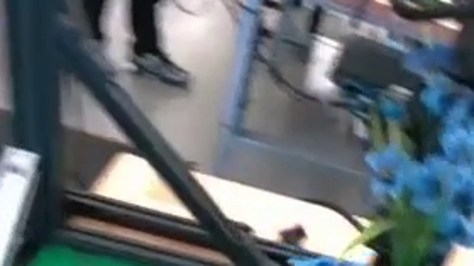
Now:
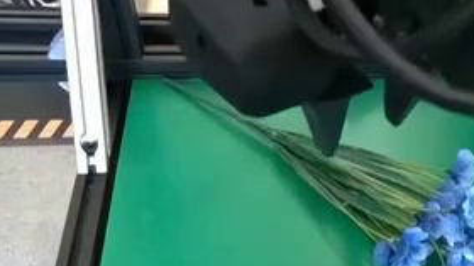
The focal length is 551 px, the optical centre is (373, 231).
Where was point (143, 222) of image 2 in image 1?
out of view
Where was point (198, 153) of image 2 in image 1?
out of view
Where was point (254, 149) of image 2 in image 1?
out of view
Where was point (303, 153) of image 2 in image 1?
out of view
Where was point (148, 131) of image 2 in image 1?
out of view
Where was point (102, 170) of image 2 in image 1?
out of view
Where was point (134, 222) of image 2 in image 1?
out of view
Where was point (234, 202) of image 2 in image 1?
out of view
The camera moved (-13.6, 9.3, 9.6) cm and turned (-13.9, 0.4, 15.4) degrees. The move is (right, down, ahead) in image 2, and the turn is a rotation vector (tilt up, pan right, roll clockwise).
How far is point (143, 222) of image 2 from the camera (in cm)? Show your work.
Same point in image 1: out of view, so can't triangulate
Depth ≈ 35.4 cm
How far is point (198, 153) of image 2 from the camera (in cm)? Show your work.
Same point in image 1: out of view, so can't triangulate
Depth ≈ 40.0 cm
